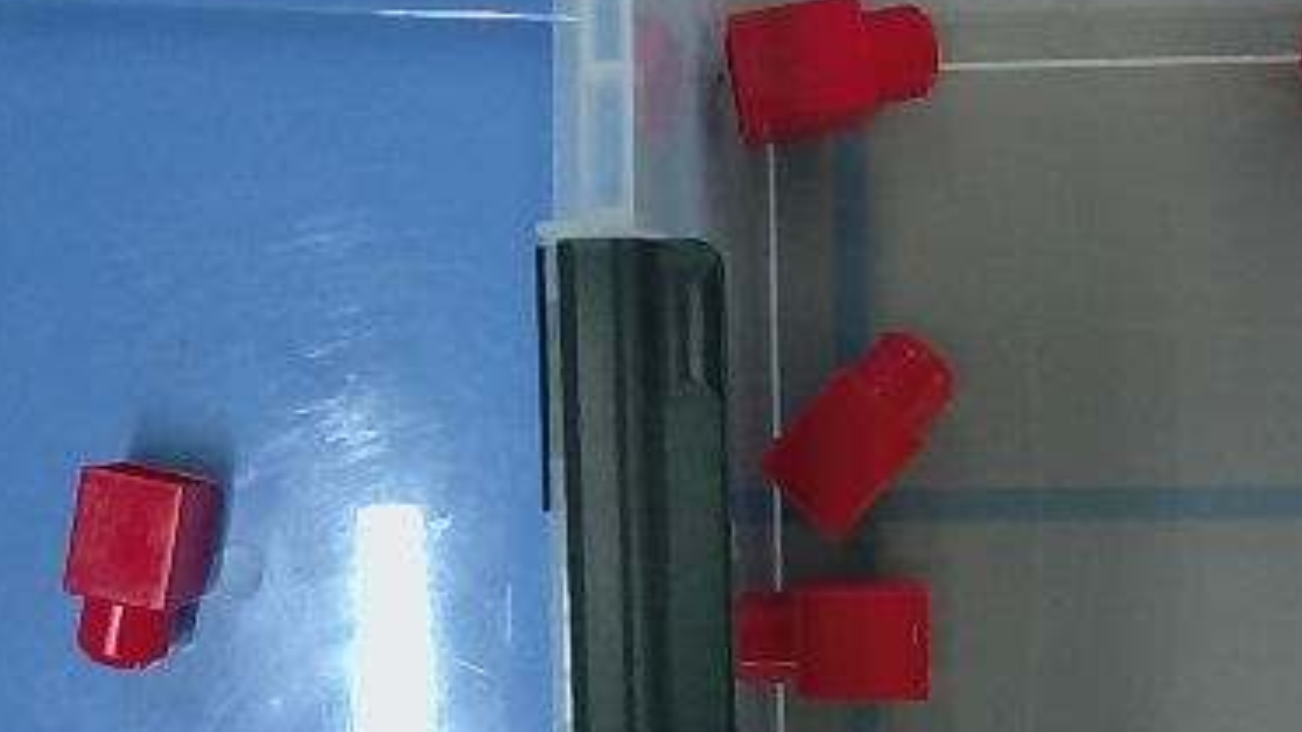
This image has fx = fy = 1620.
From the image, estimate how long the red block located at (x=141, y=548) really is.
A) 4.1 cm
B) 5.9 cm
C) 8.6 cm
B)

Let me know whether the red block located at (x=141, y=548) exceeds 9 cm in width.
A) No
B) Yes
A)

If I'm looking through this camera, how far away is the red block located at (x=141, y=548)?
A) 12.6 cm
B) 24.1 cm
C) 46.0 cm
C)

